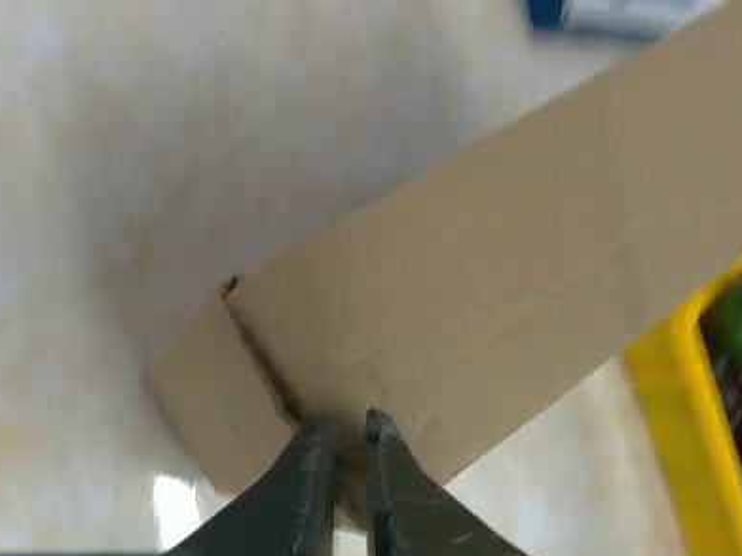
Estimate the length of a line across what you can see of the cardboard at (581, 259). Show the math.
Real size ~ 6.2 cm
Edges: (506, 127), (629, 343)
Apparent size = sqrt((629 - 506)**2 + (343 - 127)**2) = 249 px
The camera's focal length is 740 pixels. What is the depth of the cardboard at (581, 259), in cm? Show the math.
Depth = focal length * real size / apparent size = 740 * 6.2 / 249 = 18.4 cm
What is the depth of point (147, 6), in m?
0.334
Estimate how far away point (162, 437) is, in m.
0.326
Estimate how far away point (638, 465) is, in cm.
55.2
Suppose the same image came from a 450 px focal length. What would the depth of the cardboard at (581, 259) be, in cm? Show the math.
Depth = focal length * real size / apparent size = 450 * 6.2 / 249 = 11.2 cm
